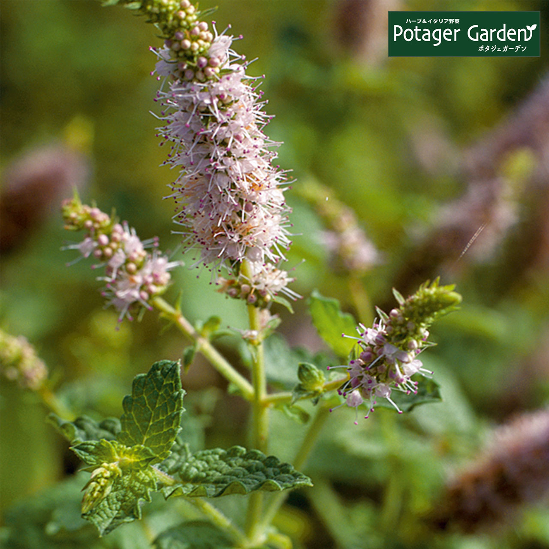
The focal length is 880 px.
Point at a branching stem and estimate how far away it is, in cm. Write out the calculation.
Pixel: (205, 347)
Edges: (155, 298), (254, 397)
Apparent span = sqrt((254 - 155)**2 + (397 - 298)**2) = 140 px
True span ~ 2.8 cm
Distance = focal length * true span / apparent span = 880 * 2.8 / 140 = 17.6 cm
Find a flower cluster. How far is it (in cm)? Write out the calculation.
Pixel: (395, 347)
Edges: (350, 407), (441, 286)
Apparent span = sqrt((441 - 350)**2 + (407 - 286)**2) = 151 px
True span ~ 2.5 cm
Distance = focal length * true span / apparent span = 880 * 2.5 / 151 = 14.6 cm
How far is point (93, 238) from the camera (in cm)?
17.1
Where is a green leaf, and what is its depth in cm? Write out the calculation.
Pixel: (232, 474)
Edges: (170, 474), (308, 477)
Apparent span = sqrt((308 - 170)**2 + (477 - 474)**2) = 138 px
True span ~ 2.4 cm
Distance = focal length * true span / apparent span = 880 * 2.4 / 138 = 15.3 cm
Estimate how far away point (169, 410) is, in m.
0.153
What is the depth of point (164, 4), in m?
0.143
